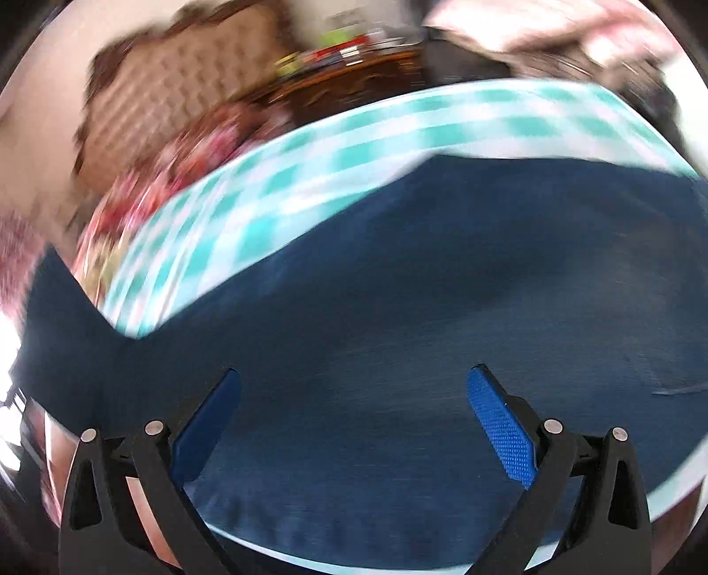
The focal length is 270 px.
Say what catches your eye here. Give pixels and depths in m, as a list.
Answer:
- wooden nightstand [345, 66]: 0.779 m
- tufted brown headboard [168, 97]: 1.006 m

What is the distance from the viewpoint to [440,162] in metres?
0.21

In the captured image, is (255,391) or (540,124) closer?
(255,391)

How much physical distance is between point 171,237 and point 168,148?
110.3 centimetres

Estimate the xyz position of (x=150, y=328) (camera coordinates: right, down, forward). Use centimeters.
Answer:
(-30.6, 5.1, 32.0)

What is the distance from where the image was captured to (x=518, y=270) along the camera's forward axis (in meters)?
0.15

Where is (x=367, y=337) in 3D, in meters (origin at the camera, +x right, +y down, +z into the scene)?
(0.007, 0.027, 0.171)

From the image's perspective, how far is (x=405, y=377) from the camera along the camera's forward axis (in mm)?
150

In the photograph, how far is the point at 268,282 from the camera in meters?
0.23

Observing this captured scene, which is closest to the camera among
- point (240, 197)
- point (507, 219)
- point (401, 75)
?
point (507, 219)

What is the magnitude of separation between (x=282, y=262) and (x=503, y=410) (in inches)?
8.08

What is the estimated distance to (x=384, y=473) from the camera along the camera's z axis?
0.419 feet

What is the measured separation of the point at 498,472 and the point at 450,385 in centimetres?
5.7

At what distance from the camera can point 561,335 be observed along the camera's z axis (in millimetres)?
118

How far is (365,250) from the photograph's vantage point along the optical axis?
20.3cm

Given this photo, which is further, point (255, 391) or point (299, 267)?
point (299, 267)

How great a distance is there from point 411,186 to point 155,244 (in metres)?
0.56

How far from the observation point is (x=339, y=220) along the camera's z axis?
0.23 m
